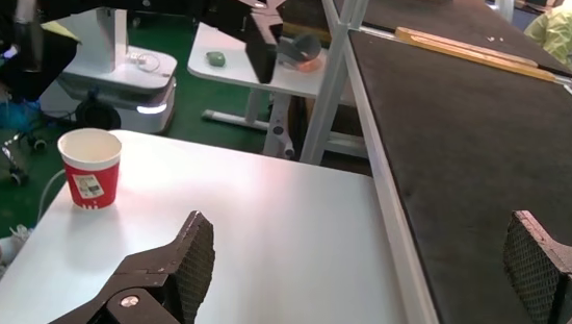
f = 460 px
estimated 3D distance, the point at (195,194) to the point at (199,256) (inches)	24.6
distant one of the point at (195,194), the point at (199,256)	point at (195,194)
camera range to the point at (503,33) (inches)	46.4
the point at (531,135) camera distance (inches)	27.1
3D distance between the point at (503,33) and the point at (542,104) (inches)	17.8
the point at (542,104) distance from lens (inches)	31.8
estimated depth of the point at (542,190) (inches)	22.1
